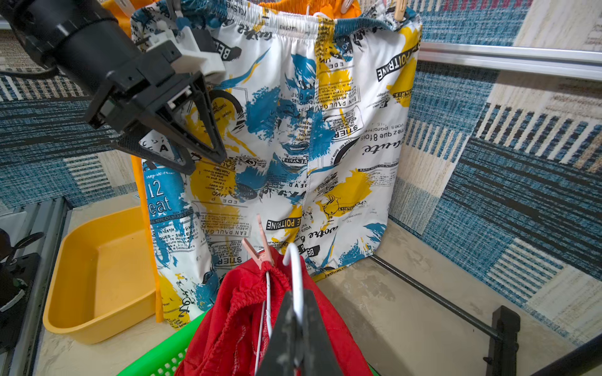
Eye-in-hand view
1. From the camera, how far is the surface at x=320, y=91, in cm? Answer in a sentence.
The surface at x=320, y=91 sits 32.3 cm from the camera.
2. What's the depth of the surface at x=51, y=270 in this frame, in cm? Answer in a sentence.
Seen from the camera, the surface at x=51, y=270 lies at a depth of 43.4 cm.
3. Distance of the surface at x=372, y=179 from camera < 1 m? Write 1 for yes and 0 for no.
1
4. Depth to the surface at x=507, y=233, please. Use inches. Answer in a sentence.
Looking through the camera, the surface at x=507, y=233 is about 16.3 in away.
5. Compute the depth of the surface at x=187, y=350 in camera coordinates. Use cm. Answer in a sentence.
In this image, the depth of the surface at x=187, y=350 is roughly 23.5 cm.
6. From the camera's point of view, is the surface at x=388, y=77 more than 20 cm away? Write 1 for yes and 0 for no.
1
